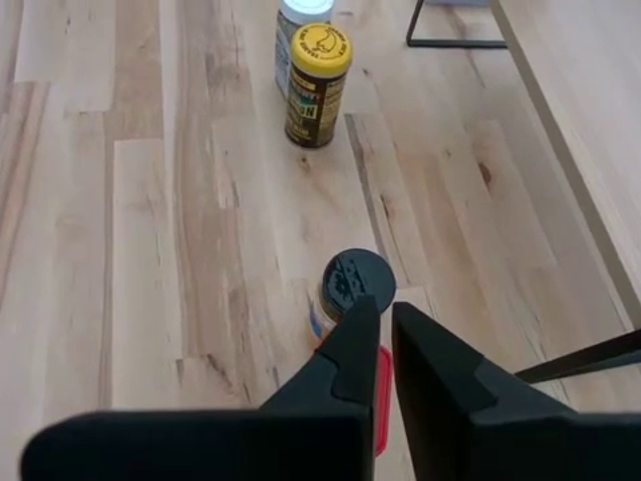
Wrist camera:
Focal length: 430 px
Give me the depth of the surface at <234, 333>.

34.8 centimeters.

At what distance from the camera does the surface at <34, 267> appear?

35.2 centimeters.

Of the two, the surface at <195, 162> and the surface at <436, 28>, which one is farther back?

The surface at <436, 28>.

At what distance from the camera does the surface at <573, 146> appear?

27.9 centimeters.

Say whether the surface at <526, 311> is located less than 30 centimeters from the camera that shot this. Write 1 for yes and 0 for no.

0

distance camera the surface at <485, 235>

41.4 centimeters.

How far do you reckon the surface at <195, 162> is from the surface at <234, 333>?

16.6 centimeters.

